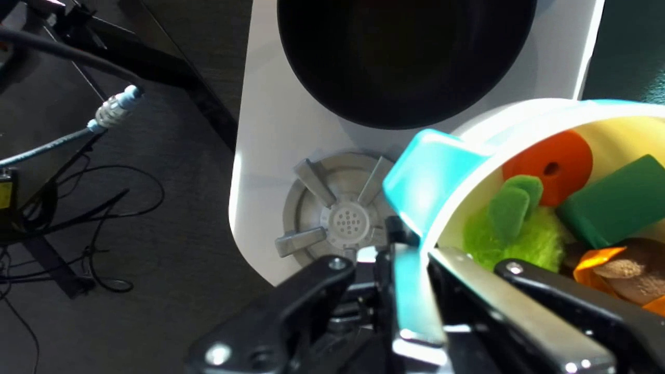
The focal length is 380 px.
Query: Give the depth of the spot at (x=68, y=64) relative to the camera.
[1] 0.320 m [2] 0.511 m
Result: 2
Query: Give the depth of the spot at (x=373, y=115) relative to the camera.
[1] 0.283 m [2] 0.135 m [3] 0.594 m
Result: 1
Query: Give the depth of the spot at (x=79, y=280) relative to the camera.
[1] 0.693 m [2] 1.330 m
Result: 2
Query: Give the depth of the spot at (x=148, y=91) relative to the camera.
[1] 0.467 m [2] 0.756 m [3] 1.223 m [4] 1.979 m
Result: 3
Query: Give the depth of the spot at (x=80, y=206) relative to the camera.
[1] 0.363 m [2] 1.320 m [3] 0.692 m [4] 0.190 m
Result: 2
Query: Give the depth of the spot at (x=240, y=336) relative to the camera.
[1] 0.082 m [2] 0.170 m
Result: 1
